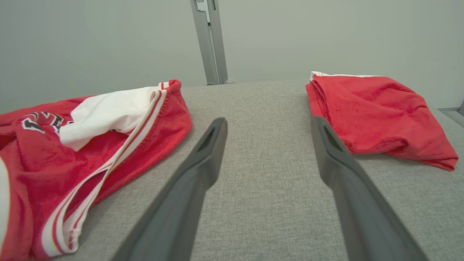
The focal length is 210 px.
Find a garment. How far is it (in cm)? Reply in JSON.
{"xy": [377, 114], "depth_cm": 27.2}
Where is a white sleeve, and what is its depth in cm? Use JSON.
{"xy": [112, 110], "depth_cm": 24.9}
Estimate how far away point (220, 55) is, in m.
0.705
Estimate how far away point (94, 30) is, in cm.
63.1
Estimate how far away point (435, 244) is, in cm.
16.9
